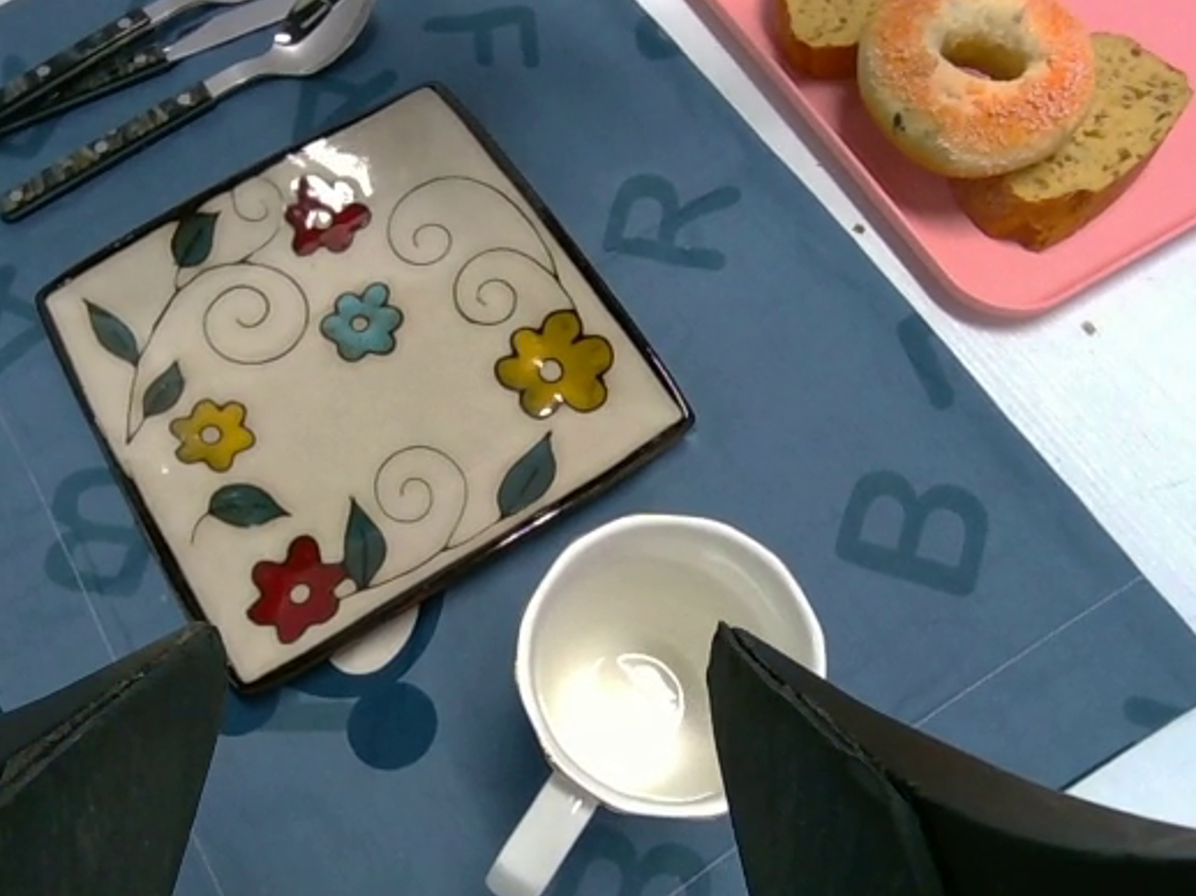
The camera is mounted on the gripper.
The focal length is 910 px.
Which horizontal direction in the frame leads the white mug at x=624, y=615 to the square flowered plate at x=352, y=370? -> left
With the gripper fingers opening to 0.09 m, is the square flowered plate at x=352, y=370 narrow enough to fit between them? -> nope
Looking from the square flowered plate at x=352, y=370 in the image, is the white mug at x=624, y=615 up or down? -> down
